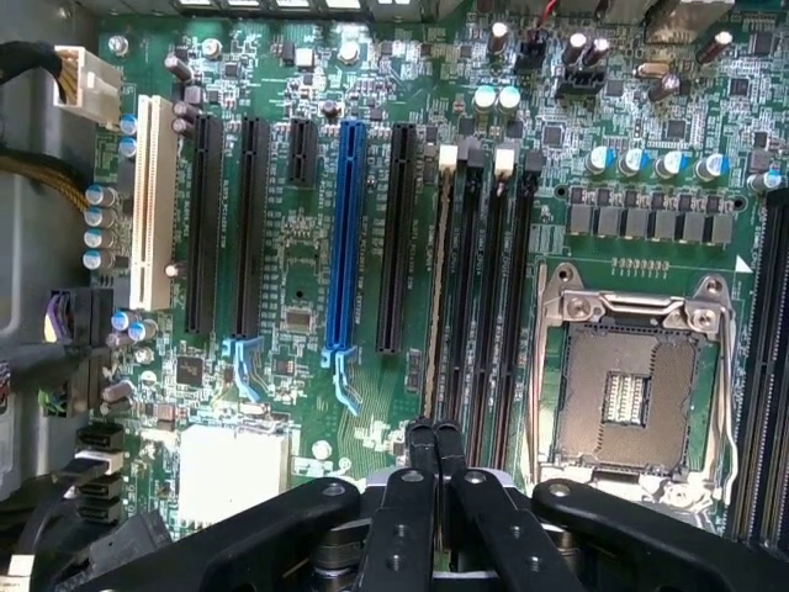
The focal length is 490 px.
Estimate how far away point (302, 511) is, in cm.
9.4
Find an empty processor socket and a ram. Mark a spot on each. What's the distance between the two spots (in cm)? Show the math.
Empty processor socket: pixel (629, 395), depth ~ 19.1 cm
Ram: pixel (438, 283), depth ~ 19.5 cm
Difference across the image ~ 8.8 cm
Depth difference = 19.5 - 19.1 = 0.4 cm
Distance = sqrt(difference across the image**2 + depth difference**2) = sqrt(8.8**2 + 0.4**2) = 8.8 cm
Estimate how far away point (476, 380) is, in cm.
19.7
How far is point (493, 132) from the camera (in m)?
0.191
